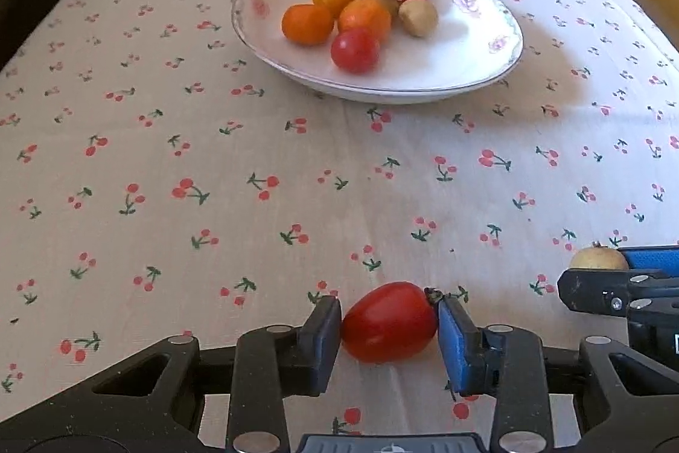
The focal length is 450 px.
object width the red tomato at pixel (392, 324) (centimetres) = 3
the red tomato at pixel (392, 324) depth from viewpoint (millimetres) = 145
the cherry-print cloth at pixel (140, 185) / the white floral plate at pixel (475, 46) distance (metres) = 0.23
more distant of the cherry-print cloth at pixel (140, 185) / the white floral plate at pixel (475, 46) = white floral plate
